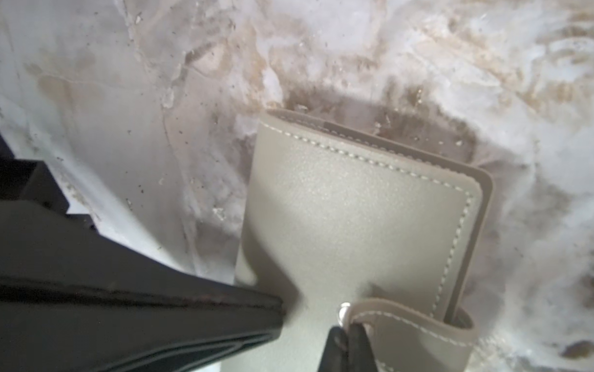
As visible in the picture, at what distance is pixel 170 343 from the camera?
9.6cm

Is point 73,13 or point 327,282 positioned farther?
point 73,13

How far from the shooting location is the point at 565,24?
75mm

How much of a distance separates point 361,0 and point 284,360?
4.61 inches

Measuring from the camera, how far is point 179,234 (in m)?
0.16

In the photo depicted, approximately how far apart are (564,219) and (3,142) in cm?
17.3

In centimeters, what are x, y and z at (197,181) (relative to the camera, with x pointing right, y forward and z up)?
(-4.2, 15.2, 0.3)

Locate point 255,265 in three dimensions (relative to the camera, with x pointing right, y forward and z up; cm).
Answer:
(-1.3, 12.1, -2.5)

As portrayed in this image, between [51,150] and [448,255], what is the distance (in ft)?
0.69

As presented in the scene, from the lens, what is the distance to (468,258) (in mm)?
89

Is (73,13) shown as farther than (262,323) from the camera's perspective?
Yes

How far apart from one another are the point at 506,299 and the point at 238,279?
3.56 inches

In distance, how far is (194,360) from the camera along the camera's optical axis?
11.5 cm

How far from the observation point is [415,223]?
8.9 cm

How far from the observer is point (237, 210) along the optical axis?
5.66 inches

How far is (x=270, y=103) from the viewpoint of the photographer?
126mm

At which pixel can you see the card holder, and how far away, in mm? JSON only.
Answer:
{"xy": [358, 220], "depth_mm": 97}
